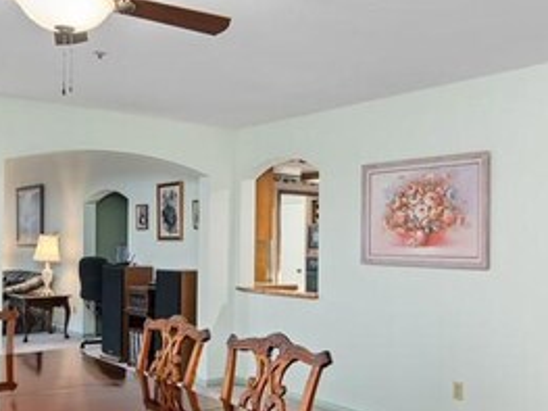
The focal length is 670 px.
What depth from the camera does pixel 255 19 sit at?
3330mm

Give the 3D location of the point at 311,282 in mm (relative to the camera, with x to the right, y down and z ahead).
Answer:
(508, 1087, 9155)

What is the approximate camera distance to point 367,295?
5034 millimetres

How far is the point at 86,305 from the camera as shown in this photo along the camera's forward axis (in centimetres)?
918

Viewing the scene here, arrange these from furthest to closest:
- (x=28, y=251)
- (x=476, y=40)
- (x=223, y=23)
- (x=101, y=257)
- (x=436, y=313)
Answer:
(x=28, y=251) > (x=101, y=257) > (x=436, y=313) > (x=476, y=40) > (x=223, y=23)

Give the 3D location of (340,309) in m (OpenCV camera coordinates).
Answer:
(0.53, 0.84, 5.26)

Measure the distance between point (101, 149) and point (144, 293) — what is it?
229cm

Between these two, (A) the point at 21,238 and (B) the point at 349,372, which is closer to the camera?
(B) the point at 349,372

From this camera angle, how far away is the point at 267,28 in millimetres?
3457

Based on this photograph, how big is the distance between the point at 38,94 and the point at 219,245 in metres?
2.18

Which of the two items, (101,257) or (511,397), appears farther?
(101,257)

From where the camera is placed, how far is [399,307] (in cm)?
478

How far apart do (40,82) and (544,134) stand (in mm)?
3186

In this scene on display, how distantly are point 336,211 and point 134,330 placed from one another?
10.5ft

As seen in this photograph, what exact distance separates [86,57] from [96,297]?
15.9ft

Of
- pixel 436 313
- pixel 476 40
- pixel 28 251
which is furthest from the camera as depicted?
pixel 28 251

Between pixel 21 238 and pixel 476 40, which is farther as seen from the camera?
pixel 21 238

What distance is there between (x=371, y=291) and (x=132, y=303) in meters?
3.32

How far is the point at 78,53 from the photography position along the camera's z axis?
388 centimetres

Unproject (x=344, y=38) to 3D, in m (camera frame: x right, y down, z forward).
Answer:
(0.36, -0.85, 3.62)

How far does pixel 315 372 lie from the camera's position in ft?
7.30

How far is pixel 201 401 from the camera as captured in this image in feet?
8.13

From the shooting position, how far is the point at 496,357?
13.5ft
